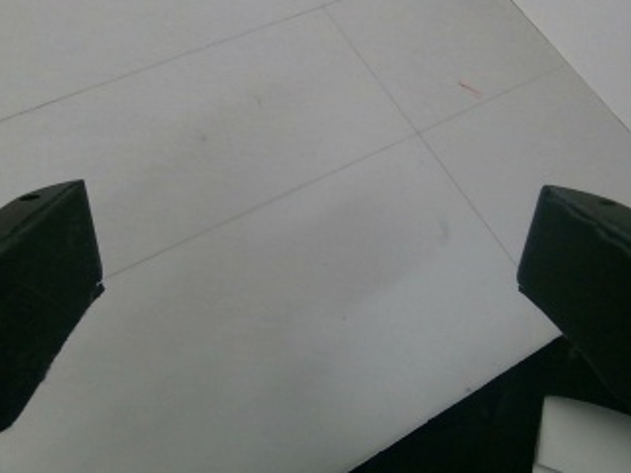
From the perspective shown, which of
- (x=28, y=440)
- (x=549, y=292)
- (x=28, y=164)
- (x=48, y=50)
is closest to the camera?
(x=549, y=292)

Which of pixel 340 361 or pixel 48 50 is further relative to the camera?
pixel 48 50

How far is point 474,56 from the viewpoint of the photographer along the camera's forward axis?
0.233 meters

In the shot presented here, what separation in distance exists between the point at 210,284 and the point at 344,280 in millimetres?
54

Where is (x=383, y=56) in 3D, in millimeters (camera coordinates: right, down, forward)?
(35, -93, 225)

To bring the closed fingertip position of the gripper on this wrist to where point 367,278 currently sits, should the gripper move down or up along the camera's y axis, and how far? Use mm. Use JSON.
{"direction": "down", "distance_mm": 22}

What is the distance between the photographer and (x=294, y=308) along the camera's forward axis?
17.0 centimetres

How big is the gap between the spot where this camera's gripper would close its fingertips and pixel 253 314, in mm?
71

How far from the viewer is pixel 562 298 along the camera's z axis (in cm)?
8.4

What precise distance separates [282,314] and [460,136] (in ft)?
0.400

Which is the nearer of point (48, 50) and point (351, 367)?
point (351, 367)

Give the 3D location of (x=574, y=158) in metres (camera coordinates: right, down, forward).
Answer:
(0.125, -0.038, 0.217)

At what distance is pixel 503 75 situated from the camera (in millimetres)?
231

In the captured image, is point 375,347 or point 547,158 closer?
point 375,347

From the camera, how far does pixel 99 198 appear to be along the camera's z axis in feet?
0.570

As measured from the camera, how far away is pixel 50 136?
18.1 centimetres

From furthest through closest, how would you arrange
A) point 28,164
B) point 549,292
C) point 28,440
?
1. point 28,164
2. point 28,440
3. point 549,292

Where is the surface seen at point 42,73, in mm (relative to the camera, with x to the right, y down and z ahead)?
(-130, -77, 192)

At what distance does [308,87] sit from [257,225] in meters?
0.078

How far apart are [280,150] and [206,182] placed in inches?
1.47

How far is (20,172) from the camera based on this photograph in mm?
173

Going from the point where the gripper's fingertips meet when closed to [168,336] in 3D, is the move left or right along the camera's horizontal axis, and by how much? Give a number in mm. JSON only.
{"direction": "left", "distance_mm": 51}

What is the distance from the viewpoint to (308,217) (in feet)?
0.607

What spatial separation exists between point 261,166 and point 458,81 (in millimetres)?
113

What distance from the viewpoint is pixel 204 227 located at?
6.94 inches

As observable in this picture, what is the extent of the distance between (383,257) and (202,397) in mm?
91

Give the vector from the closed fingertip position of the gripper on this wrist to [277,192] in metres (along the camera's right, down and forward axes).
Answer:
(-0.013, -0.015, 0.080)
